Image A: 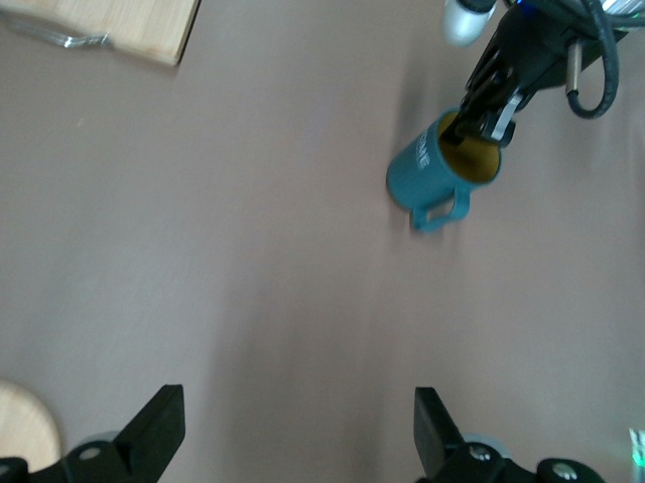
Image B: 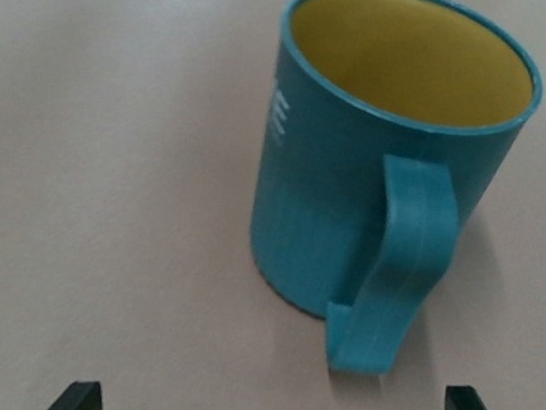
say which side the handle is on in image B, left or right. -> Right.
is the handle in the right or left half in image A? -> Right.
